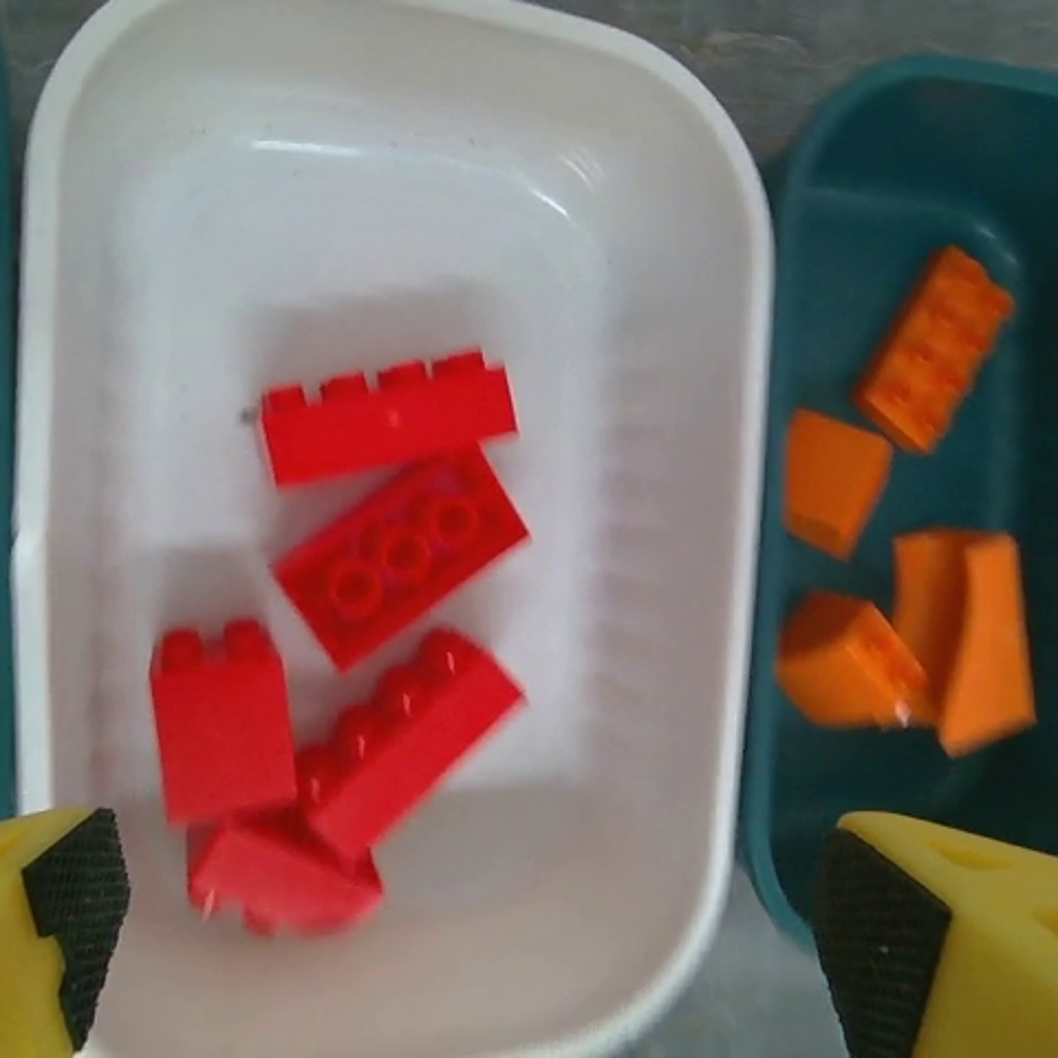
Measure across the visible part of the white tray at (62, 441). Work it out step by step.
Real size ≈ 16.4 cm
Edges: (17, 523), (757, 538)
Apparent size = √((757 - 17)² + (538 - 523)²) = 740 px
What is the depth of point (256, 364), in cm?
23.4
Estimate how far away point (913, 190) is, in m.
0.283
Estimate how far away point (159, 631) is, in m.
0.232
